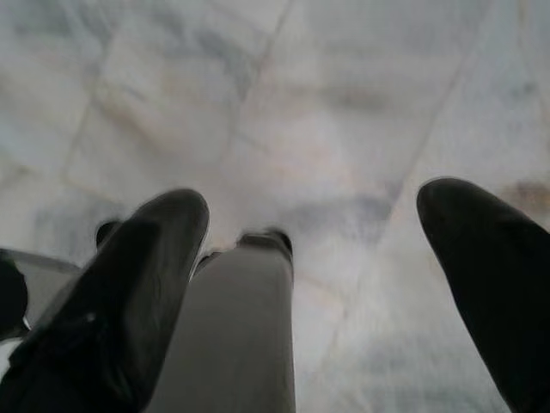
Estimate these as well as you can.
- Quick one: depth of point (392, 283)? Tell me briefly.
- About 0.613 metres from the camera.
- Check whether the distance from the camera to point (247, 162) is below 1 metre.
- Yep
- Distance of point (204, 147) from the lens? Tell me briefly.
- That's 0.627 metres.
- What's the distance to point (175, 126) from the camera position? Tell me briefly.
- It's about 0.630 metres away.
